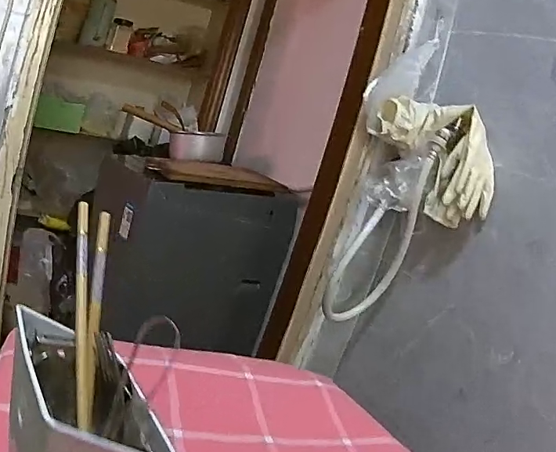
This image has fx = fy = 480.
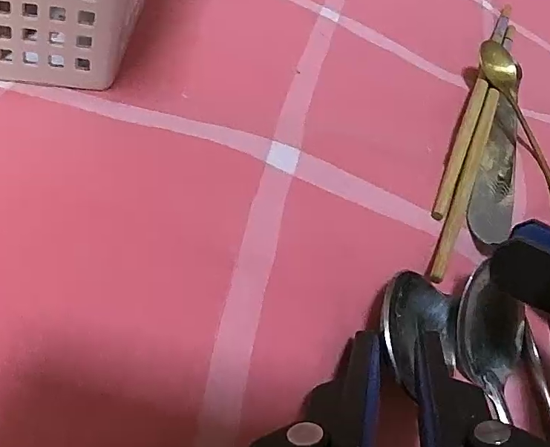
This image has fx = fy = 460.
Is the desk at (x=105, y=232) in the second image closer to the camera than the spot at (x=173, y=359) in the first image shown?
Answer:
yes
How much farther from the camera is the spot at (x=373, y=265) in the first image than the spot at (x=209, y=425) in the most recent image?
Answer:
1030 millimeters
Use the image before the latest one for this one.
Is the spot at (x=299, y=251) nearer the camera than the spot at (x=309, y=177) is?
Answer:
yes
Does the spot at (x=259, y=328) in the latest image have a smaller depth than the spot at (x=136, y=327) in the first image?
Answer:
yes
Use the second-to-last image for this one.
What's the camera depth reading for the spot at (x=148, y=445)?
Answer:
around 235 millimeters
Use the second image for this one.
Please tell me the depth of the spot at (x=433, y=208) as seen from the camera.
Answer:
around 155 millimeters
